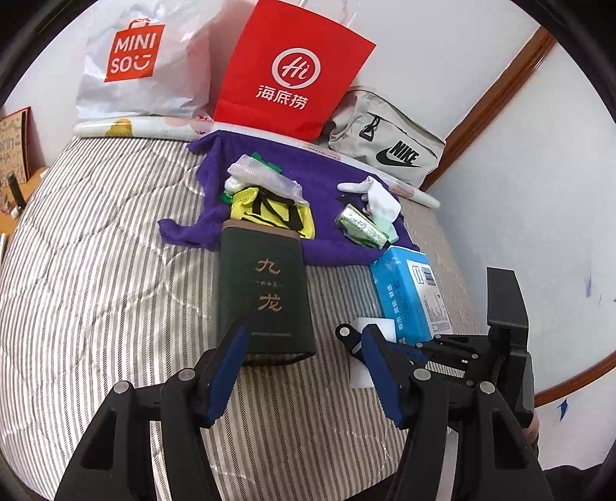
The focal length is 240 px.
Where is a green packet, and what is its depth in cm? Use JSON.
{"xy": [362, 227], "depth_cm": 31.0}
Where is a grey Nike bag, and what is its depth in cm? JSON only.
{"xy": [389, 147], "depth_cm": 46.1}
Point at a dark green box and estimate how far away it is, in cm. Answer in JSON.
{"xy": [266, 297], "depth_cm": 18.1}
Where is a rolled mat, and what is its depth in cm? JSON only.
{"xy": [154, 129], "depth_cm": 26.8}
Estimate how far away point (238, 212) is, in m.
0.241
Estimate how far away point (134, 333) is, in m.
0.169
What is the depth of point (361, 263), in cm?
33.4
